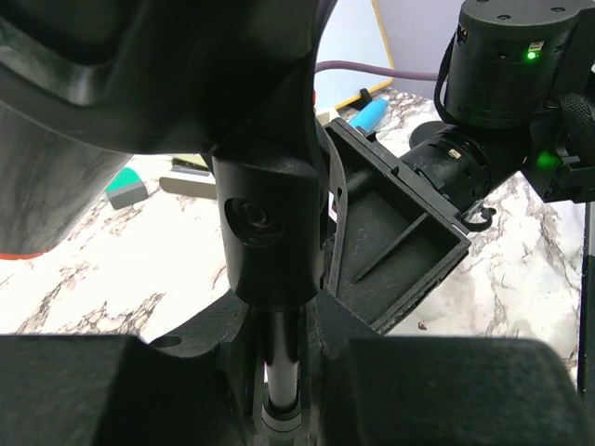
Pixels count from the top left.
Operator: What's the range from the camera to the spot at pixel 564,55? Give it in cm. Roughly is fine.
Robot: Maybe 19 cm.
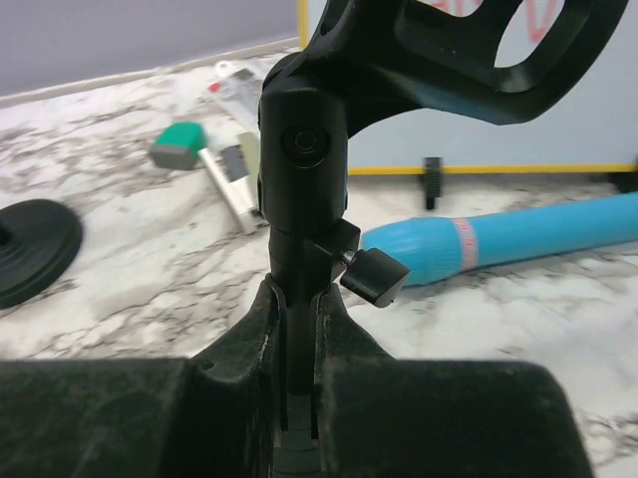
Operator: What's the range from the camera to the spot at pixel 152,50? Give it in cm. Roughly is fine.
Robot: Maybe 53 cm.
